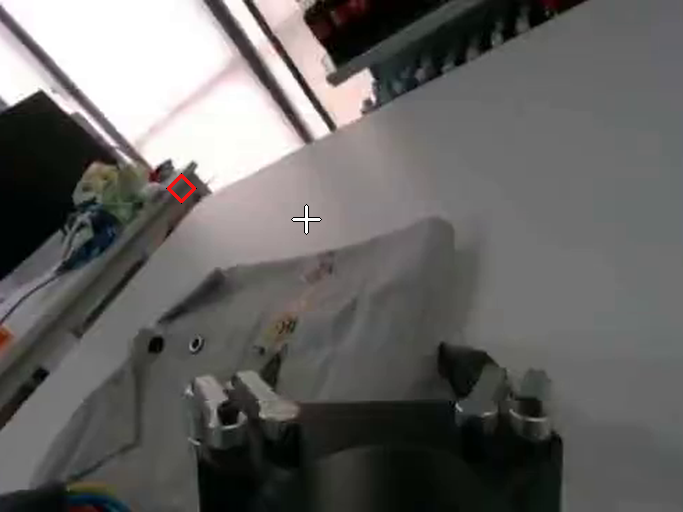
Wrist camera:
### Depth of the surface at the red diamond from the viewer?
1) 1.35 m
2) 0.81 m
1)

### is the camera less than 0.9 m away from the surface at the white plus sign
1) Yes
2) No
1)

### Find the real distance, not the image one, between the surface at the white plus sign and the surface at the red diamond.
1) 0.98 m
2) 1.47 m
1)

